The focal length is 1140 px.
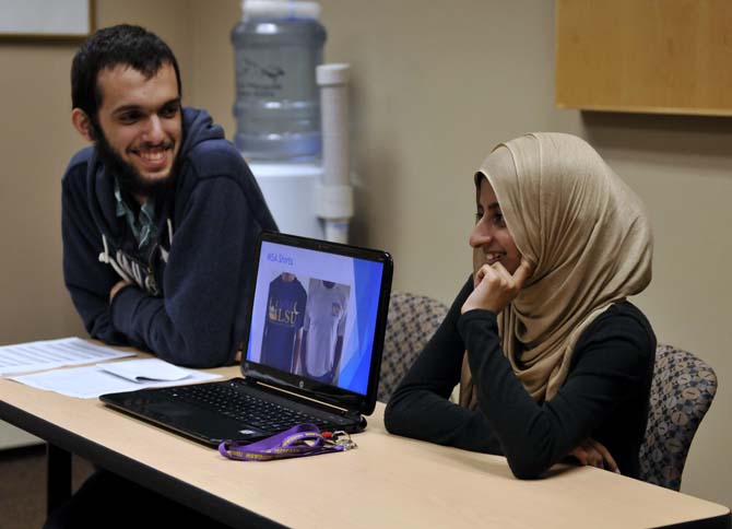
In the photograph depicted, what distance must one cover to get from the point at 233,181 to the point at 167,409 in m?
0.67

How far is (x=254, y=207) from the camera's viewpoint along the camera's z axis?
263 cm

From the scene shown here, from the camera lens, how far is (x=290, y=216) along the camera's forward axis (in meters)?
3.53

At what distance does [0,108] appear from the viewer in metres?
4.05

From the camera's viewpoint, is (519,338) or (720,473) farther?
(720,473)

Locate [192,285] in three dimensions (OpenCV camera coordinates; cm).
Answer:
(-39, 5, 254)

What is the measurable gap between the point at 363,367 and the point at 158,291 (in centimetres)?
82

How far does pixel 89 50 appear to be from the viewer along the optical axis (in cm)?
261

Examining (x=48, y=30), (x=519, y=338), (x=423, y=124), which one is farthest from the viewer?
(x=48, y=30)

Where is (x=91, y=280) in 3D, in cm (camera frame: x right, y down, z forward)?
(-69, 4, 284)

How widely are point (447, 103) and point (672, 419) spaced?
60.9 inches

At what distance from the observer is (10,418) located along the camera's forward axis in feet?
7.23

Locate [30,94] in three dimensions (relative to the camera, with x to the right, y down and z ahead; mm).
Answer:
(-1214, -614, 4109)

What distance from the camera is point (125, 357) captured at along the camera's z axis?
8.64 ft

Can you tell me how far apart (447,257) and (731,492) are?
1095mm

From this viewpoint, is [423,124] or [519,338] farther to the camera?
[423,124]

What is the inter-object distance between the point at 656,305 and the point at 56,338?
2.41m

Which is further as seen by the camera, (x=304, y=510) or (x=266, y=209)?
(x=266, y=209)

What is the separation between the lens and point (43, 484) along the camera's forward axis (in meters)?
3.91

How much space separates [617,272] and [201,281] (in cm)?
104

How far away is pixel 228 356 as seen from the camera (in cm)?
258

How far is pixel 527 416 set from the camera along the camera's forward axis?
5.72 ft

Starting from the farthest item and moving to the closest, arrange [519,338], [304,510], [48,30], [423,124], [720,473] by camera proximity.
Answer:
[48,30]
[423,124]
[720,473]
[519,338]
[304,510]
